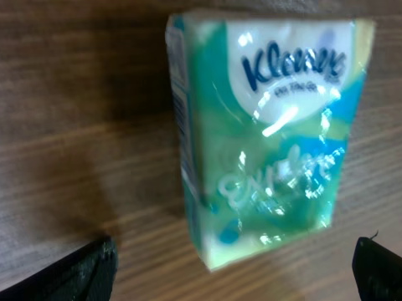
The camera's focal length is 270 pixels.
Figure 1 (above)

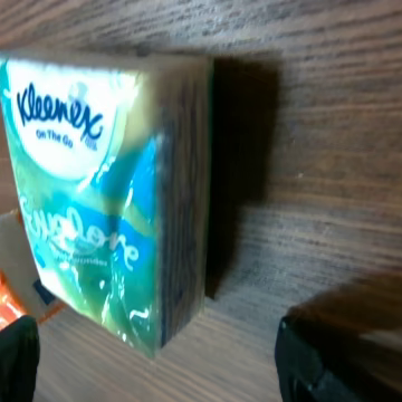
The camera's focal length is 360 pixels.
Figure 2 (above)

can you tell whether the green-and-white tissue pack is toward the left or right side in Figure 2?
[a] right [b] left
b
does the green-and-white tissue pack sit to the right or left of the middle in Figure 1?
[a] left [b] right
b
